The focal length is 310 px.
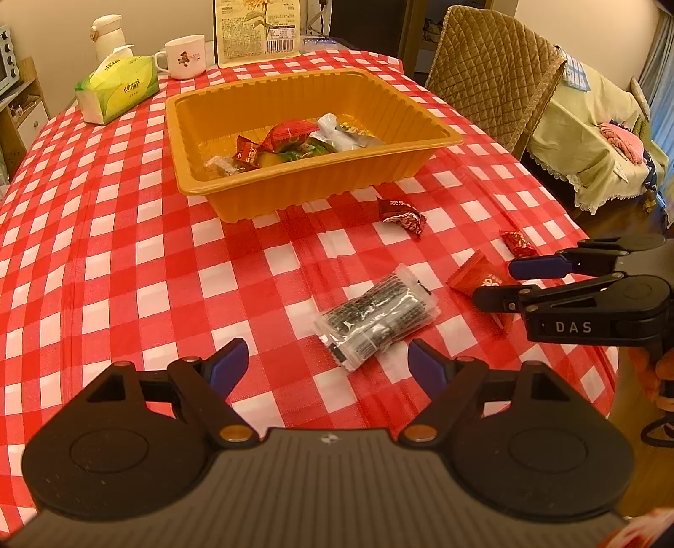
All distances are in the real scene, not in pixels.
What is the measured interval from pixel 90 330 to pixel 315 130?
29.0 cm

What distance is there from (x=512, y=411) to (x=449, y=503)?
0.033 meters

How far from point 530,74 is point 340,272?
83.8 cm

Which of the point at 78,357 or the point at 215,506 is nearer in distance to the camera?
the point at 215,506

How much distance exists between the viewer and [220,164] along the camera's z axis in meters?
0.303

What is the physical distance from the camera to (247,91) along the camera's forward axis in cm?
33.8

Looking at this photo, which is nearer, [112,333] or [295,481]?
[295,481]

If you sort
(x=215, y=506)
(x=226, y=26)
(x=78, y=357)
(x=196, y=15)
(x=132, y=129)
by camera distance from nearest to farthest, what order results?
1. (x=215, y=506)
2. (x=78, y=357)
3. (x=132, y=129)
4. (x=226, y=26)
5. (x=196, y=15)

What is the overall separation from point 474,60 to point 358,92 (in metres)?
0.669

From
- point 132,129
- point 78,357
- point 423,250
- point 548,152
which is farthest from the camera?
point 548,152

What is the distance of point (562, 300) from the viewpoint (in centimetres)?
13.8

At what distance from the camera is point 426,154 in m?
0.302

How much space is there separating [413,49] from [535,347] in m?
3.062

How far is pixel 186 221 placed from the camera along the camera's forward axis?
27.4 centimetres

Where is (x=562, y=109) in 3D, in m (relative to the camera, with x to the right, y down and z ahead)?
(1.387, -0.933, 1.299)

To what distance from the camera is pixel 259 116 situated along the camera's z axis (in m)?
0.366

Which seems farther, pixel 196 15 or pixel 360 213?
pixel 196 15

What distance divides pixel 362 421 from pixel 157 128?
45.5 centimetres

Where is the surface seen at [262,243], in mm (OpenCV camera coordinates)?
(-56, -20, 262)

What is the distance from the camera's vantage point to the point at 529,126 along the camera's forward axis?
0.713m

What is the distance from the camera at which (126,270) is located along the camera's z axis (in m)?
0.235

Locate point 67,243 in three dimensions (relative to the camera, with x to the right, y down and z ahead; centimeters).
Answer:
(-27.6, -2.5, 24.6)

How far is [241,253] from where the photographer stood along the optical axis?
0.837 ft
